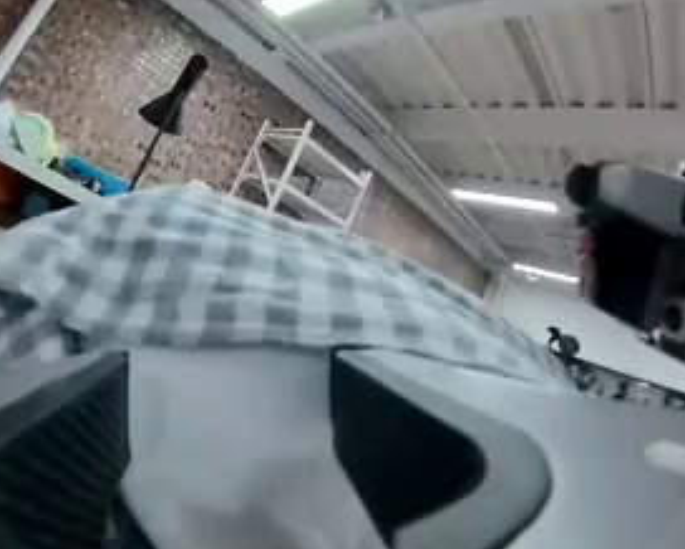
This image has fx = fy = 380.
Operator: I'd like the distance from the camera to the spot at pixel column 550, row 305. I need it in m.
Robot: Roughly 5.480m.
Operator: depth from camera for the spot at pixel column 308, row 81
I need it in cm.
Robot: The depth is 343.2cm.
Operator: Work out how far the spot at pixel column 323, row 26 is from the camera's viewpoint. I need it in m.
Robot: About 2.667m.
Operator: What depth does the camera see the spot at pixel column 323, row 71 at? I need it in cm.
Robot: The camera is 314.6cm from the spot at pixel column 323, row 71.
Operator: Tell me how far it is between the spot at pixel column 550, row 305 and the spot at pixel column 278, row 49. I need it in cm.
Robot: It's about 492.4cm.
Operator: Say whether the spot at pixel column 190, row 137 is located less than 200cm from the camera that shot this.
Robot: no
